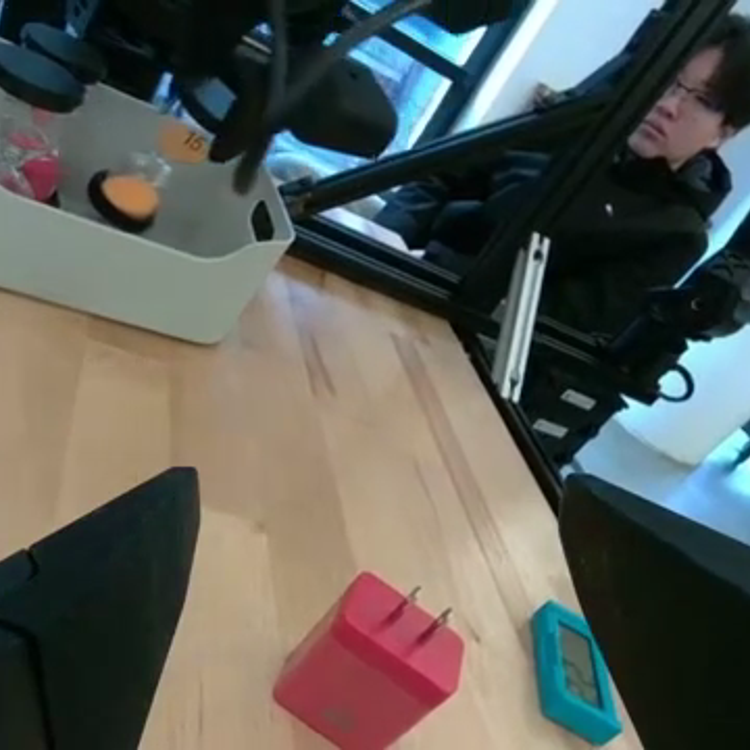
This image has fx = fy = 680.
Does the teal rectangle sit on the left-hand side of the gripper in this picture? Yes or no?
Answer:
no
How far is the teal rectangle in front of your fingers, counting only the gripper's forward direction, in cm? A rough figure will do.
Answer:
17 centimetres
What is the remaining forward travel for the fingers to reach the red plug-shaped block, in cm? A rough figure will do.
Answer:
8 centimetres
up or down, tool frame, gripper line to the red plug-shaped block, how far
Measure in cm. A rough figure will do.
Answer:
down 11 centimetres
